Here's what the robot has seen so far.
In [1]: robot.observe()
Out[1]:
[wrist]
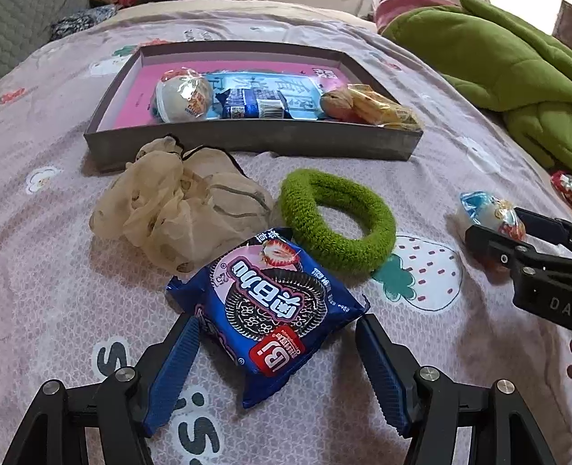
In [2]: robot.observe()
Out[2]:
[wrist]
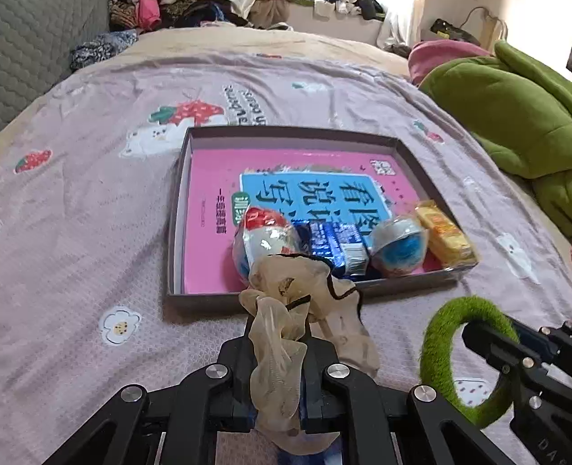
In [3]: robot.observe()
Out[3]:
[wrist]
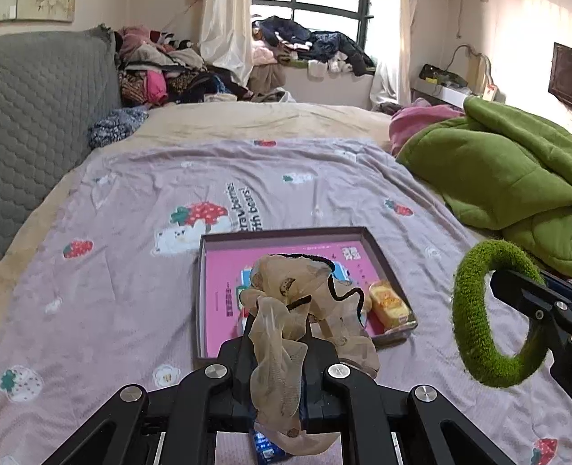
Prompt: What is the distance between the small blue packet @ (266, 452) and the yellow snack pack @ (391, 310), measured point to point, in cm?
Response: Best guess: 24.3 cm.

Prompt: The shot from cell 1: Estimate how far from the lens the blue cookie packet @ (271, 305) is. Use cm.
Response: Its depth is about 10.7 cm.

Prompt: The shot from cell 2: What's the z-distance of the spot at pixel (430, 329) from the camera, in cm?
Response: About 12.6 cm.

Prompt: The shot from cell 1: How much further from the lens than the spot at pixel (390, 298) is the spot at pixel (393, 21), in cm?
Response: I'd say 42.5 cm.

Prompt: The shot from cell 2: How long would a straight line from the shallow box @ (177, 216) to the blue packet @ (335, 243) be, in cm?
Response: It's about 14.2 cm.

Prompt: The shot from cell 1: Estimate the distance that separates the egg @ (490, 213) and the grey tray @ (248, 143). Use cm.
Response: Straight line: 18.9 cm.

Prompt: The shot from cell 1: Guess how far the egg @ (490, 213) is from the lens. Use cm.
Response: 16.0 cm or so.

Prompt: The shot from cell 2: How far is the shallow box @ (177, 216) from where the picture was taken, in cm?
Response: It's about 23.7 cm away.

